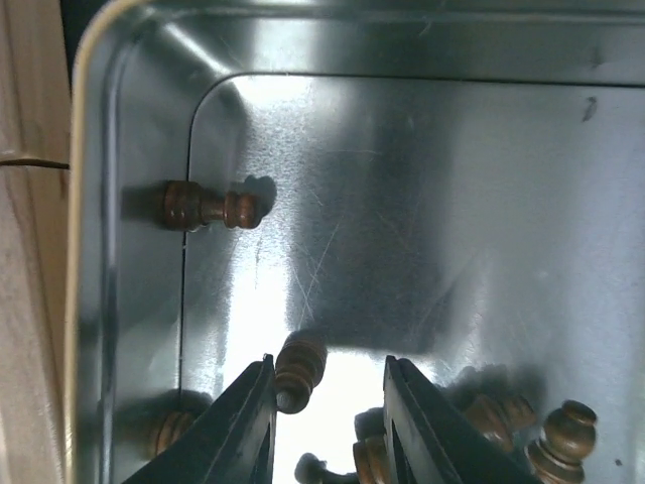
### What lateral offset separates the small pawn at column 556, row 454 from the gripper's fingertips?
right 6.3 centimeters

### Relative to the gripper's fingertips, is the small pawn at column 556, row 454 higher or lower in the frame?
lower

